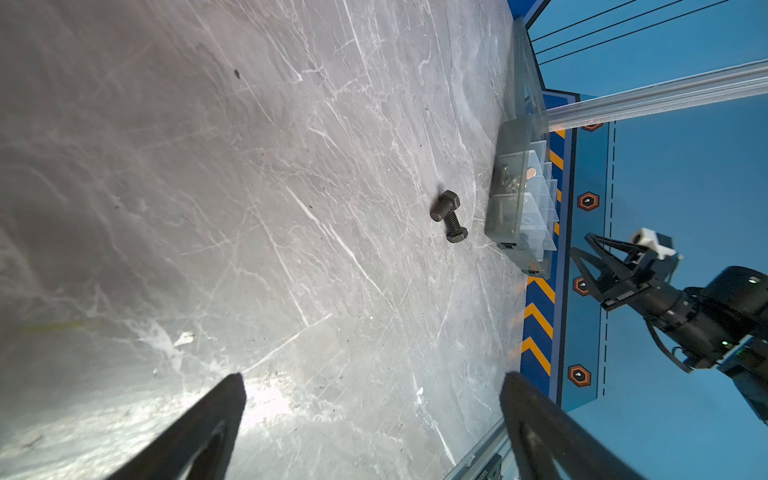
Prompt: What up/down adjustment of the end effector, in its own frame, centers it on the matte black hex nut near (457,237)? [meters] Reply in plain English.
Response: Shift 0.059 m down.

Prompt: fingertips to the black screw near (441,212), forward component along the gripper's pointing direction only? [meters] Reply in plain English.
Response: Roughly 0.210 m.

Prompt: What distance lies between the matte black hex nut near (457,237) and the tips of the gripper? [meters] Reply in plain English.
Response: Estimated at 0.255 m.

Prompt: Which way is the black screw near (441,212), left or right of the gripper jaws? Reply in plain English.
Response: Right, judging by the image.

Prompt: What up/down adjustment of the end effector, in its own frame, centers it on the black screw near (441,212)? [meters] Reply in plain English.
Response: Move 0.023 m down.

